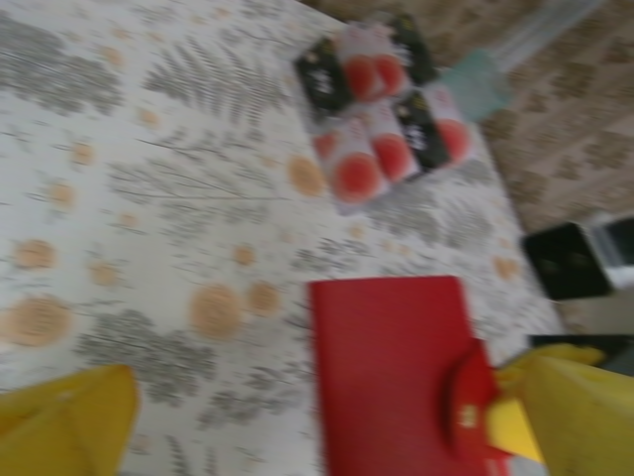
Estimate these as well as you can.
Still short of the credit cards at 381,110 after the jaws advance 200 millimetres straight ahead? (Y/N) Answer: Y.
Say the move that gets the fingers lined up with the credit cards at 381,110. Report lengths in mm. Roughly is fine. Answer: Right 62 millimetres, then up 16 millimetres.
